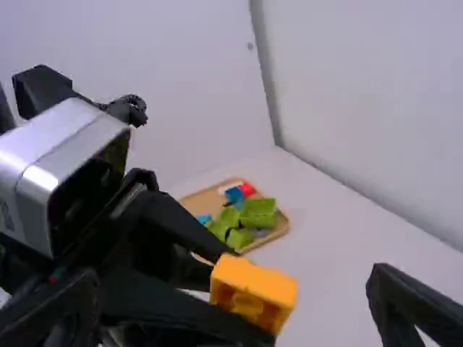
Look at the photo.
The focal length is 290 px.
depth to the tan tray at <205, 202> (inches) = 27.7
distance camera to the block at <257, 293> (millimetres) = 104
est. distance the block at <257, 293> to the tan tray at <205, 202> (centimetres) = 60.5
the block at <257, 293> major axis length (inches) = 1.3
